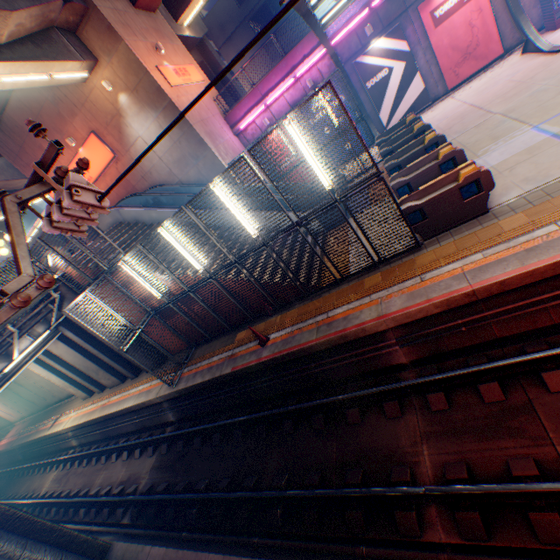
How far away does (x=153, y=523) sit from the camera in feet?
28.1

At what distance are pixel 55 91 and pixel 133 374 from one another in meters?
16.1

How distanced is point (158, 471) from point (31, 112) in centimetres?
2060

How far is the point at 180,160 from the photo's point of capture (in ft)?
54.3

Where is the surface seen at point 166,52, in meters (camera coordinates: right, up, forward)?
(-6.56, 13.15, 16.22)

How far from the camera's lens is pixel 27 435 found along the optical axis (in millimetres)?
21000

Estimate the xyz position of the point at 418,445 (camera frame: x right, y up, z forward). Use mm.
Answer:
(2786, -3331, 5625)

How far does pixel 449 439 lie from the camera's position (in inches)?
212

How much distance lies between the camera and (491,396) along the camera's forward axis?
5398 millimetres

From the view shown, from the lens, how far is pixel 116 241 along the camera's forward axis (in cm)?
1306

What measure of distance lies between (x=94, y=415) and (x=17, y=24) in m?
17.3

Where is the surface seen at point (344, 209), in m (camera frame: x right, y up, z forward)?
(2.76, 3.03, 12.03)

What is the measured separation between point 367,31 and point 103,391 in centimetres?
2491

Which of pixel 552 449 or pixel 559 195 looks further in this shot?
pixel 559 195

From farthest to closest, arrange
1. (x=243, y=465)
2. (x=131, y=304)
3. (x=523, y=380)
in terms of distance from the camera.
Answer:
(x=131, y=304) → (x=243, y=465) → (x=523, y=380)

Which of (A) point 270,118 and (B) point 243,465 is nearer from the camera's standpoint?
(B) point 243,465

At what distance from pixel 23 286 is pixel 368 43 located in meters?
19.2

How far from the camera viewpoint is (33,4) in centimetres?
1049

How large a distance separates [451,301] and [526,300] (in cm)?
133

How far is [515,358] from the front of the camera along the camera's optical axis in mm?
5320

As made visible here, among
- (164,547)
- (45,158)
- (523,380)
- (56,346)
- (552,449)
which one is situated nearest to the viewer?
(45,158)

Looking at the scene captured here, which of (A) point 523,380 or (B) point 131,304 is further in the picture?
(B) point 131,304

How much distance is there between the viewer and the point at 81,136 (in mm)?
16734
